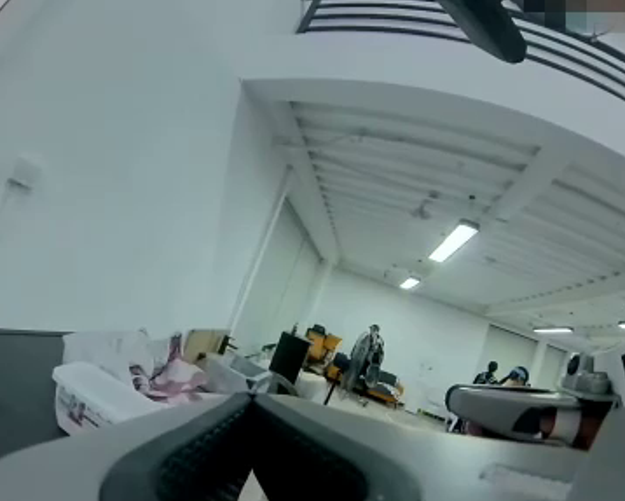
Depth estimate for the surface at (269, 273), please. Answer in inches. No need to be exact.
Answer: 123 inches
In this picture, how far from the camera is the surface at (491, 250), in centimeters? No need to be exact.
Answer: 304 centimeters
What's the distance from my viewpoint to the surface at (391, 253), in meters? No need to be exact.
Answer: 4.54 meters
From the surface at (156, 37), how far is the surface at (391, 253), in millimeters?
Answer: 4295 millimeters
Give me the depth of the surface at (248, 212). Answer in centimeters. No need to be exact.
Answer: 200 centimeters
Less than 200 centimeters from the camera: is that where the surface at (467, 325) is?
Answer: No
